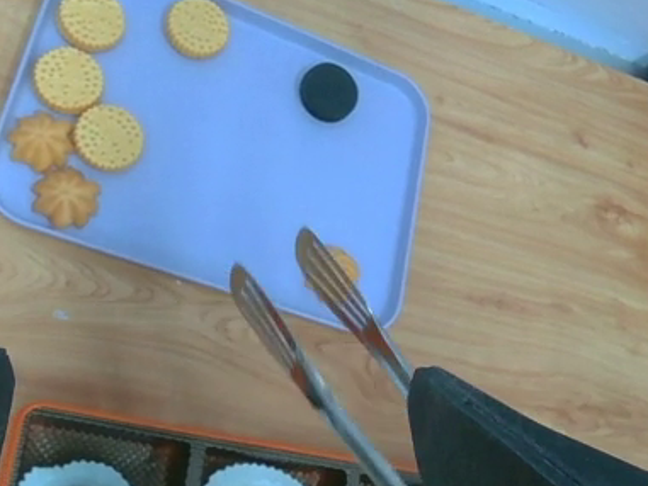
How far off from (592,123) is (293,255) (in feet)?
1.123

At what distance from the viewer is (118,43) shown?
0.516 m

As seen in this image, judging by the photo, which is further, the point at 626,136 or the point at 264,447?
the point at 626,136

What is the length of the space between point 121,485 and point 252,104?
0.948 feet

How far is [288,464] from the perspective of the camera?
0.469 meters

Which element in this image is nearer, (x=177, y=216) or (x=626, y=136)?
(x=177, y=216)

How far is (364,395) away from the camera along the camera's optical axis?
534 mm

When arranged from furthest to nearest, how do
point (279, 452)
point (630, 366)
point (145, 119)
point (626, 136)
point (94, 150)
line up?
point (626, 136) → point (630, 366) → point (145, 119) → point (94, 150) → point (279, 452)

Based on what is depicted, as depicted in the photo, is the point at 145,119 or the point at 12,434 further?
the point at 145,119

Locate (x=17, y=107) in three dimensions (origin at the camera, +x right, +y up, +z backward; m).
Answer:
(-0.204, 0.091, -0.469)

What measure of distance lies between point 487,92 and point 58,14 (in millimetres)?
366

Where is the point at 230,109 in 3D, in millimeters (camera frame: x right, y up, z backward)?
(-71, 98, -544)

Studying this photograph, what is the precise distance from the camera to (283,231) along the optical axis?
537 mm

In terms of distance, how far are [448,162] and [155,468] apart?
0.344 metres

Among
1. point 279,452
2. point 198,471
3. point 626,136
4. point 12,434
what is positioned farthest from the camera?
point 626,136

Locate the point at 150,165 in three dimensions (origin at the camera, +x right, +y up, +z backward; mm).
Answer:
(-122, 54, -503)

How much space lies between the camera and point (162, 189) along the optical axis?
50.2 centimetres

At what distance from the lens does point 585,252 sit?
669mm

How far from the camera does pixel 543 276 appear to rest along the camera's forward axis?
640 millimetres

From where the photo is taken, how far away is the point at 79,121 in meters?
0.478

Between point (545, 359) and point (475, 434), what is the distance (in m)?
0.528

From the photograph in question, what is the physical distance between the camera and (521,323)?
61.5cm

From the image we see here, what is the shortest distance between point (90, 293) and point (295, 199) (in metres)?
0.168
